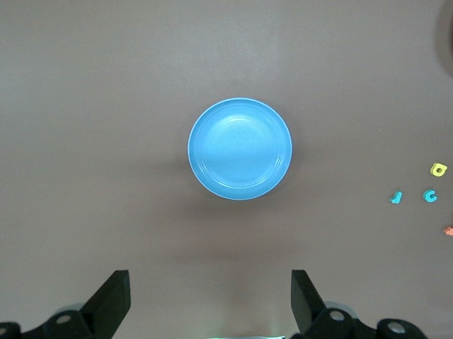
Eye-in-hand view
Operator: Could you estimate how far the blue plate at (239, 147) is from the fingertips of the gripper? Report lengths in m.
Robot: 0.390
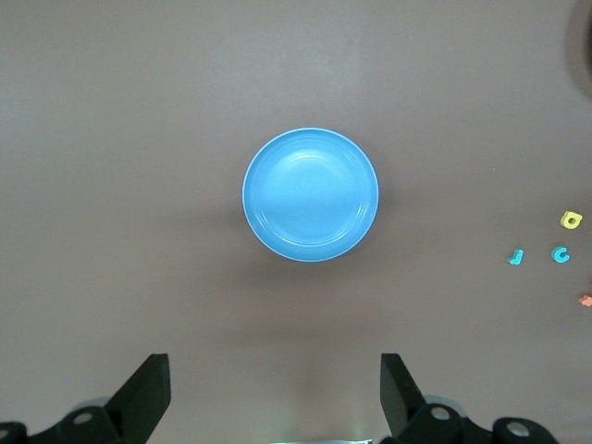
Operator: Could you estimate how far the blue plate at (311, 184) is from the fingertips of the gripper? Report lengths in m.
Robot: 0.390
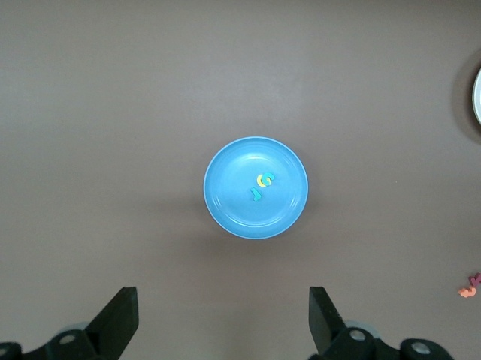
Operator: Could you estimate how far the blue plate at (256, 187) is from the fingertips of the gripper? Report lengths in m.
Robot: 0.411
